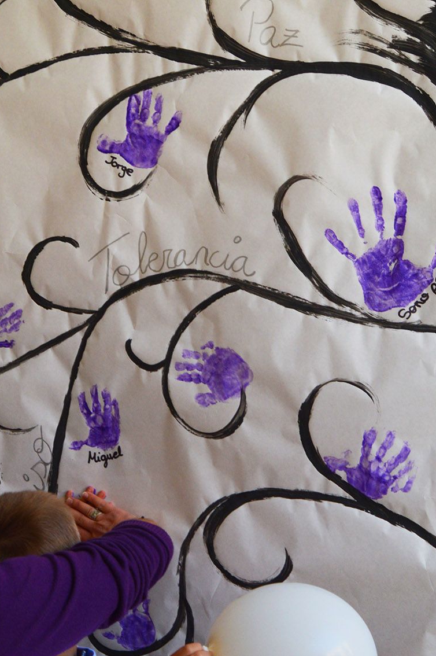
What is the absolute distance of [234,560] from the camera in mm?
1296

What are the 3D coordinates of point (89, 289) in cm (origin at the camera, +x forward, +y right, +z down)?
(137, -21, -6)

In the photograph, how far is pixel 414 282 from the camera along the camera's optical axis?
1255 mm

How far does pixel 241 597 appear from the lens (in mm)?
1115

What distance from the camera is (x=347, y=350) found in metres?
1.27

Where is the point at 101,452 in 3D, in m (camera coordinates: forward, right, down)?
(1.35, -0.19, 0.20)

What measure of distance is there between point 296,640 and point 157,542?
247mm

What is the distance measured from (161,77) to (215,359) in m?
0.45

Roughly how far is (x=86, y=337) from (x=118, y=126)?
1.11 feet

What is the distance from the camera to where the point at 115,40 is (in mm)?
1378

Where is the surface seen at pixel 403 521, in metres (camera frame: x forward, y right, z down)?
(1.24, 0.27, 0.28)

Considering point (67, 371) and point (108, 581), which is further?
point (67, 371)

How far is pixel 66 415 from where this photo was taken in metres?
1.37

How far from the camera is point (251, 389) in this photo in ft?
4.27

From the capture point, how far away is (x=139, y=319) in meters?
1.35

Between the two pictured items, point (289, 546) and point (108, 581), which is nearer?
point (108, 581)

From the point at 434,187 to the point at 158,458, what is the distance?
0.57 meters

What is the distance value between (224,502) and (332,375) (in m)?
0.25

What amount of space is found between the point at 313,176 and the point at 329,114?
92 millimetres

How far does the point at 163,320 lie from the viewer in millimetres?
1337

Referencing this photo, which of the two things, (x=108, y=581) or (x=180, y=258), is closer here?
(x=108, y=581)
